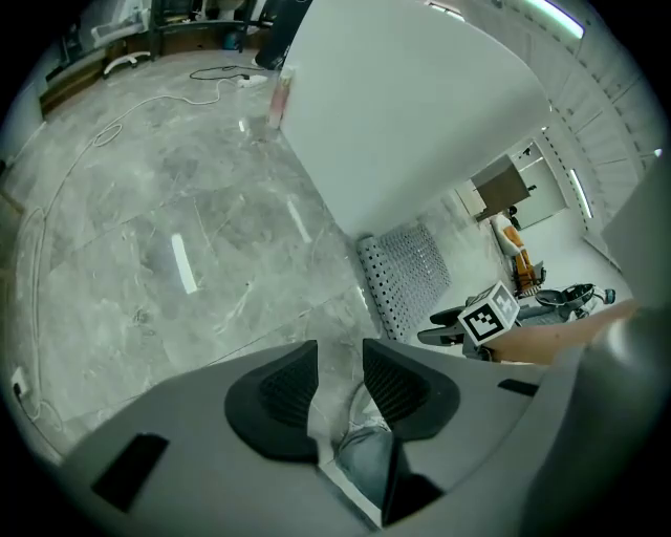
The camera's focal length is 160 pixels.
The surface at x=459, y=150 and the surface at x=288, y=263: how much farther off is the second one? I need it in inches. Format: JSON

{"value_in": 7.5}

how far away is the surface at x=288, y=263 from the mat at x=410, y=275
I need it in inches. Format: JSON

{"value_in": 18.5}

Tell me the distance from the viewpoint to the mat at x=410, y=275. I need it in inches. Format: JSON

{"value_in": 23.8}

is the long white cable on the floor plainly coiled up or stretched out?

mostly stretched out

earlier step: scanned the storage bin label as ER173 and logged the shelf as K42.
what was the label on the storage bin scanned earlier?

ER173

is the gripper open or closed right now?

the gripper is open, with a gap between its two black fingers.

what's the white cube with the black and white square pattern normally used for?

it's a marker that cameras use to track position and orientation.

